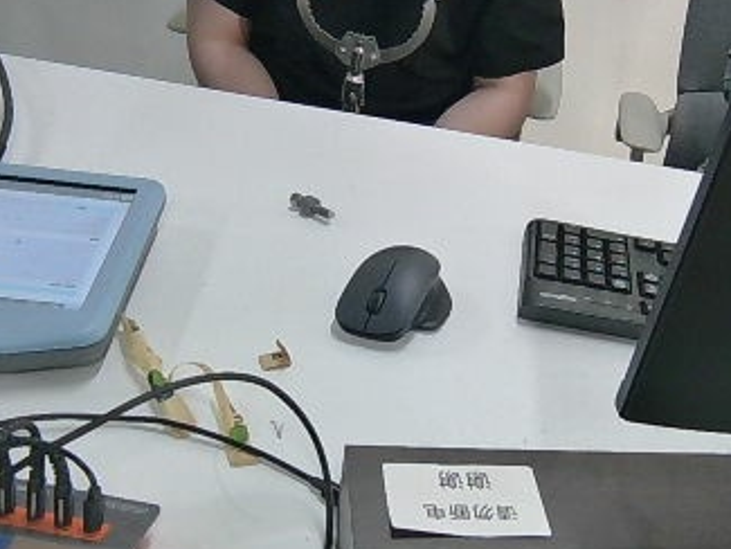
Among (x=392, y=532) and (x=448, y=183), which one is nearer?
(x=392, y=532)

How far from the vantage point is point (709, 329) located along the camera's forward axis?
0.44 meters

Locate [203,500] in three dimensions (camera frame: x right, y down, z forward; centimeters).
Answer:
(-9.2, 12.8, 58.9)

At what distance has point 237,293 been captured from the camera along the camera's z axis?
30.07 inches

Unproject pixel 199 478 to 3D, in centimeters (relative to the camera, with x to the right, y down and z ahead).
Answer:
(-9.6, 11.8, 60.3)

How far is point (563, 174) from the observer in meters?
0.98

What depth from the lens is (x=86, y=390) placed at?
0.66 metres

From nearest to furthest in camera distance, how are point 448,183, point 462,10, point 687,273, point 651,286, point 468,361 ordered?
1. point 687,273
2. point 468,361
3. point 651,286
4. point 448,183
5. point 462,10

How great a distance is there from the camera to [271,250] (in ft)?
2.68

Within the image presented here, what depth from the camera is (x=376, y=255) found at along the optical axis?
77.0 centimetres

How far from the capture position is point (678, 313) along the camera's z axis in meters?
0.43

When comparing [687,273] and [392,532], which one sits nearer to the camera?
[687,273]

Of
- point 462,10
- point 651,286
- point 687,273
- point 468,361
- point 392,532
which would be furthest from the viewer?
point 462,10

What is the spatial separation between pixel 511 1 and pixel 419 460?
37.86 inches

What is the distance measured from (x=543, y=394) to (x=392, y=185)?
293 millimetres

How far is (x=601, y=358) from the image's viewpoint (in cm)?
74.2

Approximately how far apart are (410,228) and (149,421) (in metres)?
0.32

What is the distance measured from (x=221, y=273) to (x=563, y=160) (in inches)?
15.37

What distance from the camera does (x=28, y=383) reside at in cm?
65.5

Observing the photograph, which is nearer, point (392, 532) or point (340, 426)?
point (392, 532)

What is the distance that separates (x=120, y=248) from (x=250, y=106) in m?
0.33

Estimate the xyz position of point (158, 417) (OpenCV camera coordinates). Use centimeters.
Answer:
(-12.7, 8.8, 64.2)

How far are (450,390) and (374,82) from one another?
0.81m
